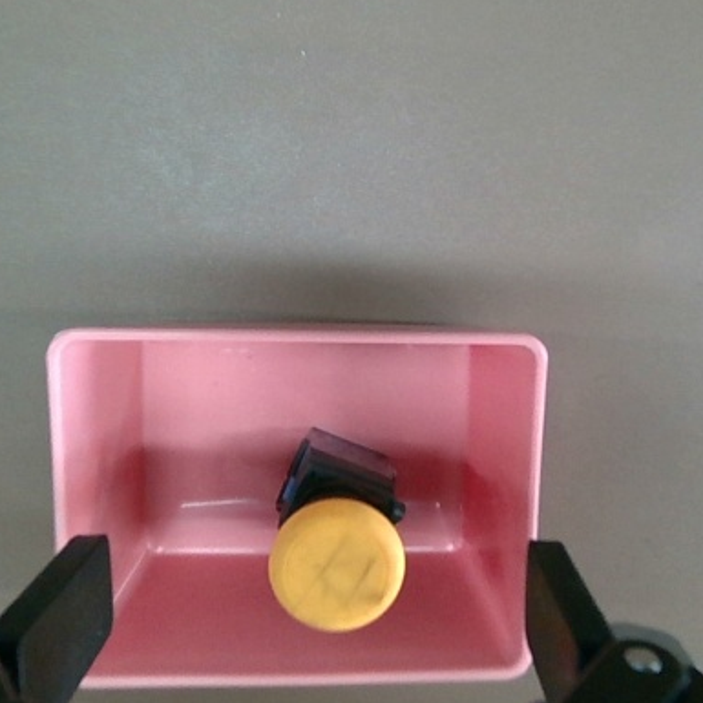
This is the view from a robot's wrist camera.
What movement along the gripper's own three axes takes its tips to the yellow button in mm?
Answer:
1 right / 18 down / 35 forward
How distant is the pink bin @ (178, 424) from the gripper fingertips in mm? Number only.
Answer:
130
